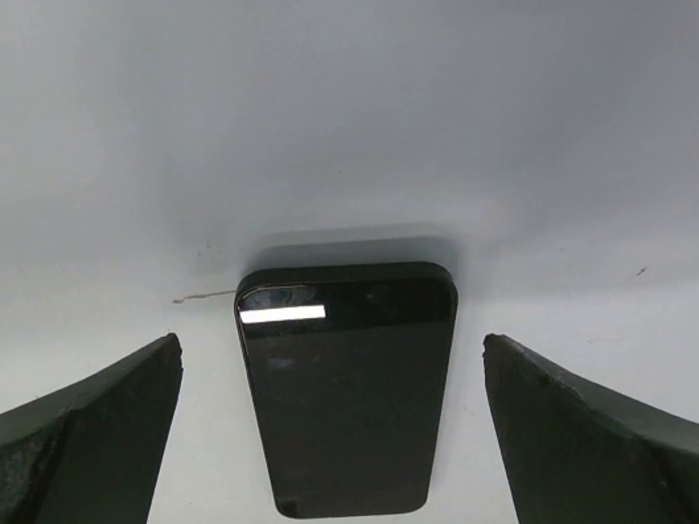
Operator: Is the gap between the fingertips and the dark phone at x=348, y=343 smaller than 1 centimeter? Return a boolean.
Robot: false
